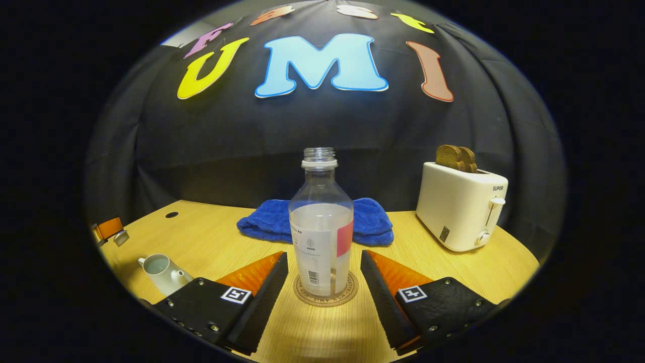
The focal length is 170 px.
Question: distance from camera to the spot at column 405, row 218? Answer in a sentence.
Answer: From where the picture was taken, the spot at column 405, row 218 is about 363 mm away.

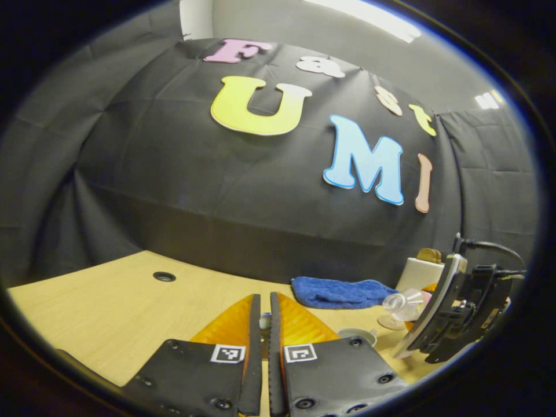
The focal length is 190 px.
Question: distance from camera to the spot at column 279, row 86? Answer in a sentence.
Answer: From where the picture was taken, the spot at column 279, row 86 is about 610 mm away.

